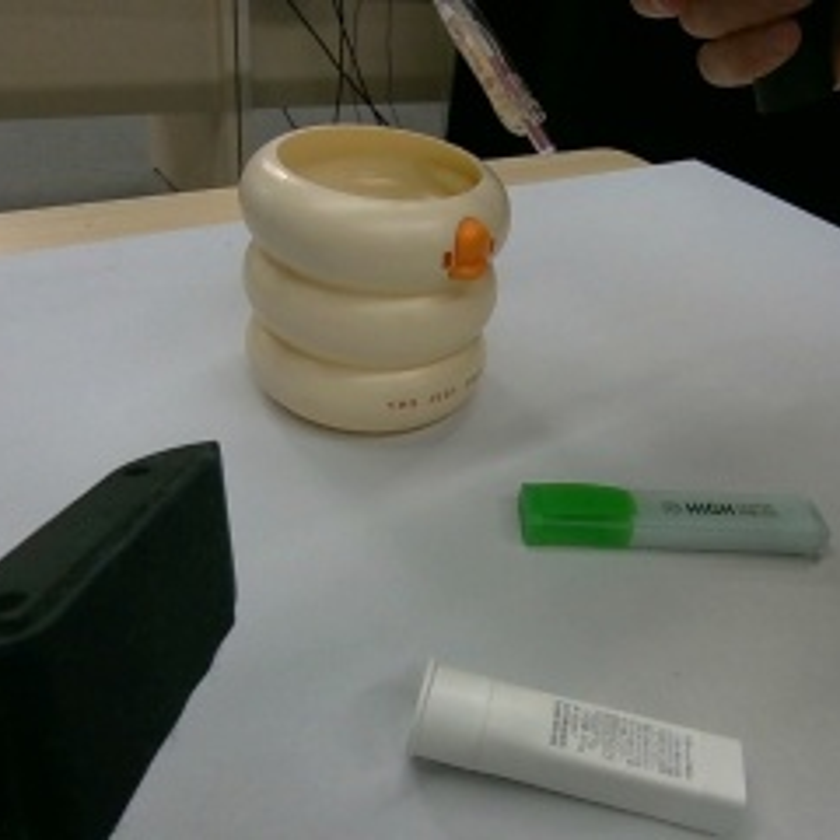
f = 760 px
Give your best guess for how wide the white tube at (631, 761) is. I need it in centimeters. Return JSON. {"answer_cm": 2.3}
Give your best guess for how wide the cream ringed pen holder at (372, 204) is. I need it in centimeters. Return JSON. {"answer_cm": 9.4}
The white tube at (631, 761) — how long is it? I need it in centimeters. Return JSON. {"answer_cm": 8.7}
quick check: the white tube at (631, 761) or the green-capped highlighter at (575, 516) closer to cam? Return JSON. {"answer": "white tube"}
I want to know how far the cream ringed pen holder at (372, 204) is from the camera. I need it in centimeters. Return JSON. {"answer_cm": 25.7}
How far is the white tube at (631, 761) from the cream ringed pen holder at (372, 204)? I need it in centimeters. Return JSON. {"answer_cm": 18.9}
